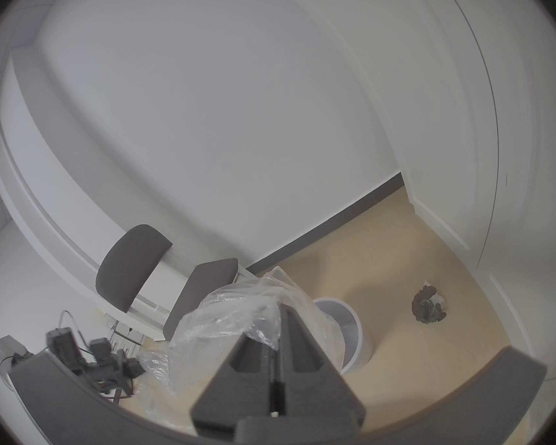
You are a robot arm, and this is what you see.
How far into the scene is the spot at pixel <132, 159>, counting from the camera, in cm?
67.4 cm.
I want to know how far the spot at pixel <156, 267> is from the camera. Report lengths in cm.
72.5 cm.
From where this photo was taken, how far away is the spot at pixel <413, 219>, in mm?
645 mm.
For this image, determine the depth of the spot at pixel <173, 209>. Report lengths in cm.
85.6 cm.
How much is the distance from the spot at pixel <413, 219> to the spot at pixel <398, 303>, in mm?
388 mm.
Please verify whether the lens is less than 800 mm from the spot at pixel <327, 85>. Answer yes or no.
Yes.
